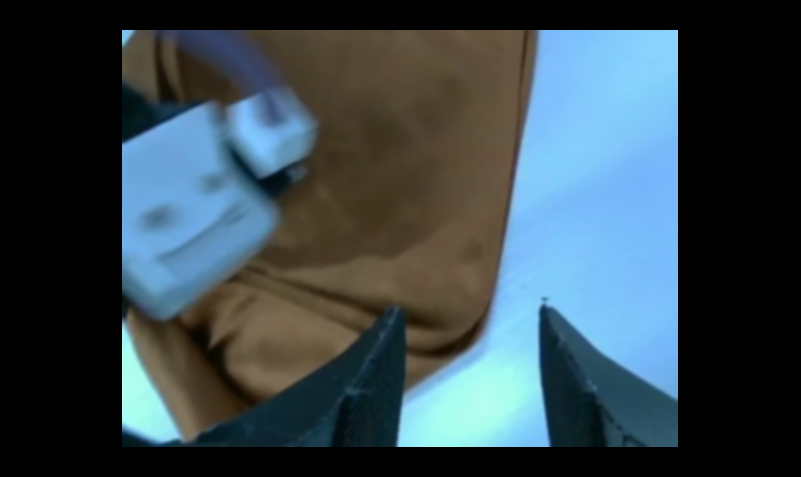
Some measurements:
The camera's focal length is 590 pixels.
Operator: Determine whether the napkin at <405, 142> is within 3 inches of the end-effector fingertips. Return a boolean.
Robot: False
